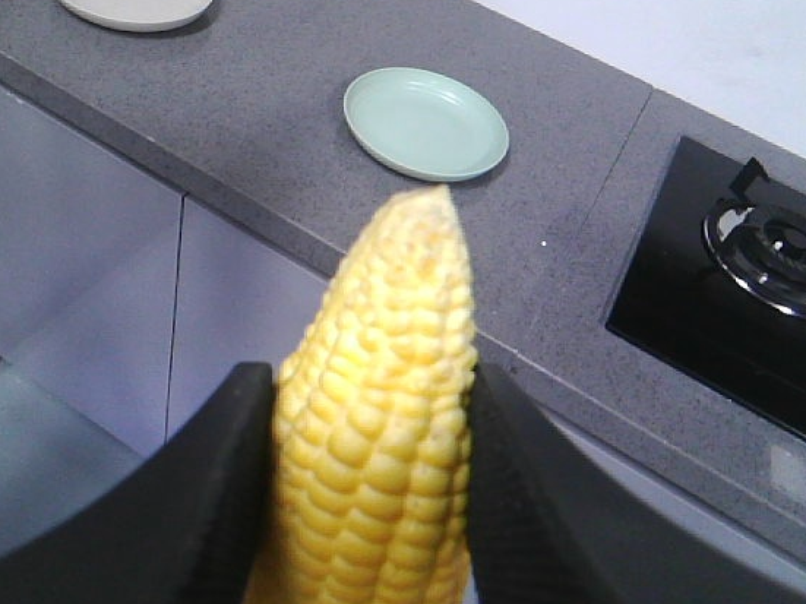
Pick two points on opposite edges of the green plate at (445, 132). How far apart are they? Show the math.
Actual size ≈ 19.6 cm
Edge pixels: (345, 93), (504, 156)
Size in pixels = √((504 - 345)² + (156 - 93)²) = 171 px
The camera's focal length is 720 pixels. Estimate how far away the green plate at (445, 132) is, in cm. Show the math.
Distance from the camera = focal length × actual size / size in pixels = 720 × 19.6 / 171 = 82.5 cm
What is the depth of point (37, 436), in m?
1.402
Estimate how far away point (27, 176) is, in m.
0.908
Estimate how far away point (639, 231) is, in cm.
81.8
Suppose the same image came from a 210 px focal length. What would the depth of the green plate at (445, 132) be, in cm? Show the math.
Distance from the camera = focal length × actual size / size in pixels = 210 × 19.6 / 171 = 24.1 cm
